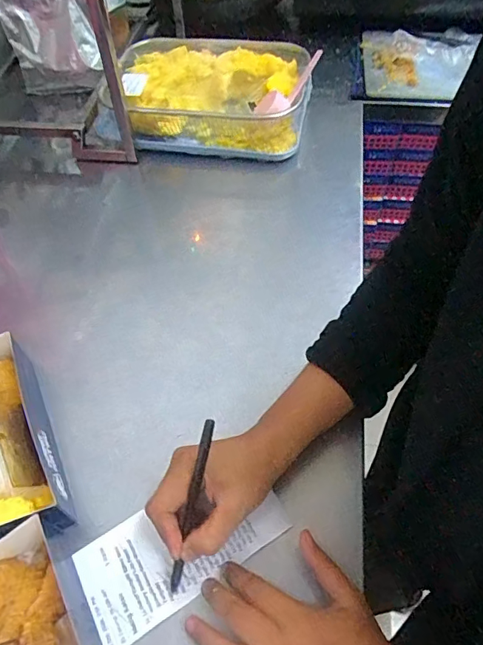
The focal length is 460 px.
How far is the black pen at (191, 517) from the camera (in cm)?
33.2
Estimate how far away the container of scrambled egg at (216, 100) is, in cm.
68.6
